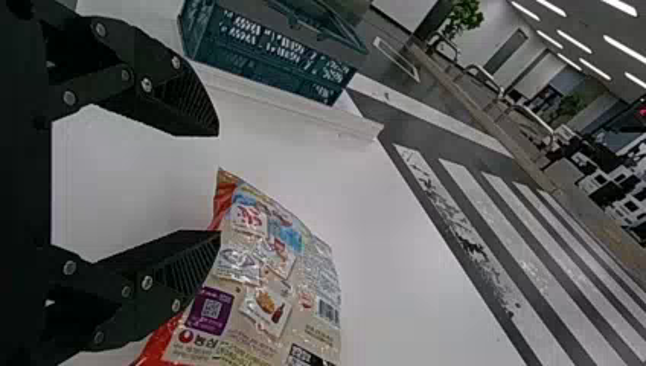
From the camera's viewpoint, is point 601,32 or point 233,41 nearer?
point 233,41

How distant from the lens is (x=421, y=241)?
0.581 m

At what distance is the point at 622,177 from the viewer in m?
7.662

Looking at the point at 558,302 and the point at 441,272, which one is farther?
the point at 558,302

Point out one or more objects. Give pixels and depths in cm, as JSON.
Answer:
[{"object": "bag", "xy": [267, 282], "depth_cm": 27.1}]

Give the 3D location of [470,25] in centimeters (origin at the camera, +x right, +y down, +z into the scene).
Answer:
(346.5, -382.4, 803.0)

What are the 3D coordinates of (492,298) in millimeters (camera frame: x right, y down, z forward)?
(1070, 757, 2136)

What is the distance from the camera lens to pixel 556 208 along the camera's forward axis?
512.8cm

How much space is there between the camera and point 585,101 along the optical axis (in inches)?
460.63

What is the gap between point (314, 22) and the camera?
2.522 feet

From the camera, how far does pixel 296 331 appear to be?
26.5 cm

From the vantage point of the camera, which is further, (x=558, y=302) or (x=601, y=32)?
(x=601, y=32)

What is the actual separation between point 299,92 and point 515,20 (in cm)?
1203.9

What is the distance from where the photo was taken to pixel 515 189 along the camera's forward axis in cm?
444.4

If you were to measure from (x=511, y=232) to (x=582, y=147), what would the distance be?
634.2 centimetres

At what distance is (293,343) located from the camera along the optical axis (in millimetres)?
259

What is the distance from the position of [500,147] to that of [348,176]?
629.3 centimetres

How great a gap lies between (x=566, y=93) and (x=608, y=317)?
1157.3 centimetres
